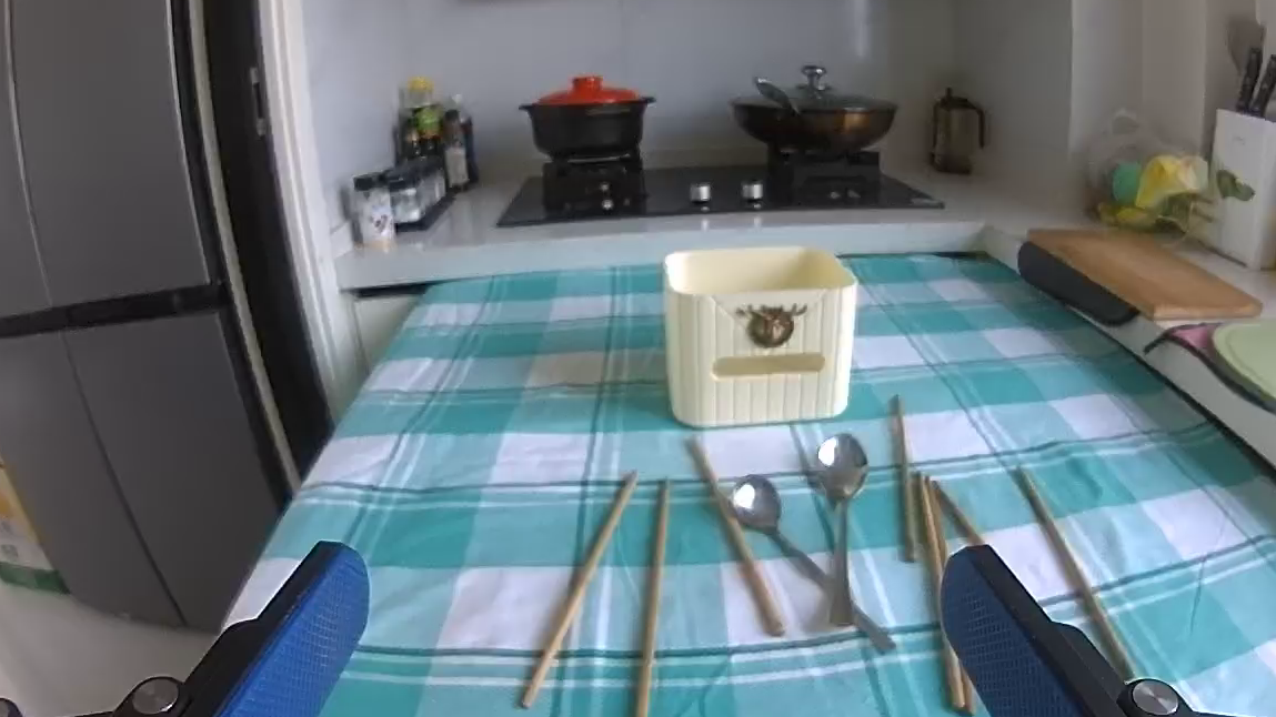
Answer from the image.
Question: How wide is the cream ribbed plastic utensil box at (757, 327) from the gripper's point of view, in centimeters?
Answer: 16.1 centimeters.

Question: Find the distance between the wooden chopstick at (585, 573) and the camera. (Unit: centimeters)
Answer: 43.4 centimeters.

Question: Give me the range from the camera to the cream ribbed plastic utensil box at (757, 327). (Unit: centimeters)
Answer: 56.2 centimeters.

